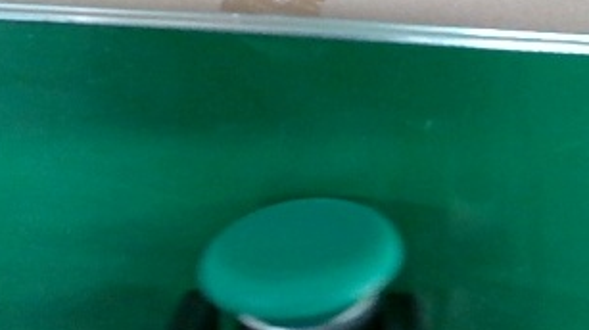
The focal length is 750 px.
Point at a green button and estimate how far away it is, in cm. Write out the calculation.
Pixel: (298, 261)
Endpoints: (200, 262), (401, 262)
Size in pixels = 401 - 200 = 201 px
True size ≈ 3.9 cm
Depth = focal length * true size / size in pixels = 750 * 3.9 / 201 = 14.6 cm
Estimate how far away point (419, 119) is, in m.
0.156
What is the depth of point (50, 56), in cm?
15.5
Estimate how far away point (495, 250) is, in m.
0.161
